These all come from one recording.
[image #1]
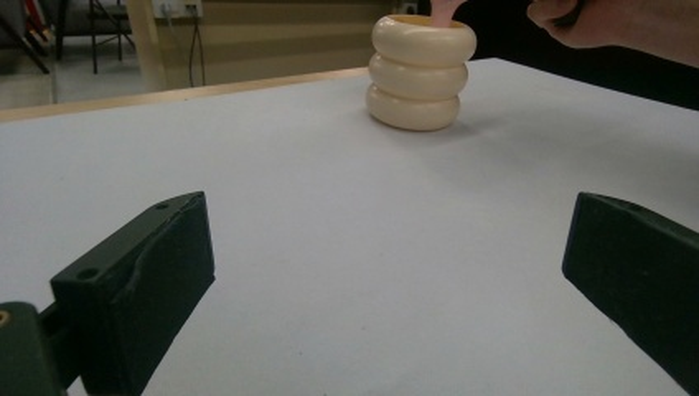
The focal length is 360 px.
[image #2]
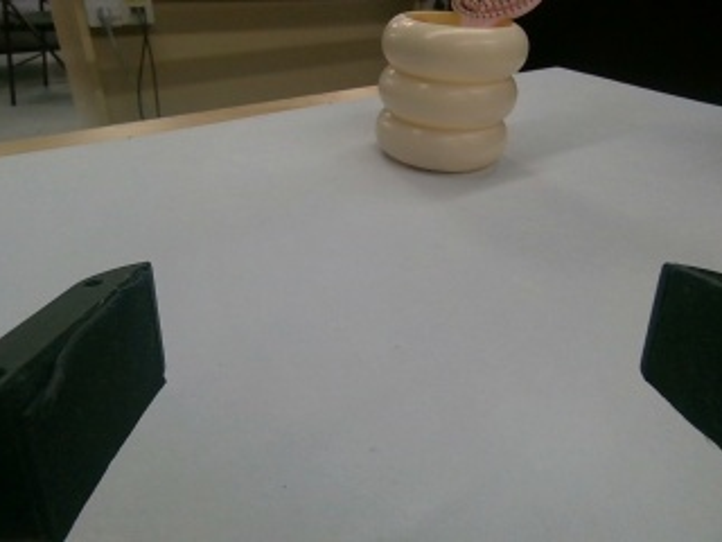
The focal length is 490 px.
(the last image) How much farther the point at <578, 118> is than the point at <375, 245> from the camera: 22cm.
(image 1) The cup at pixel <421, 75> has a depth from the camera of 33cm.
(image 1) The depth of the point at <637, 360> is 16cm.
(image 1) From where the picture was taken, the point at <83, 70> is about 264cm away.
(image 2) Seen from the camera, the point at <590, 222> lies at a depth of 31cm.
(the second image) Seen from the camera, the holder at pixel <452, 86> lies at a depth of 33cm.
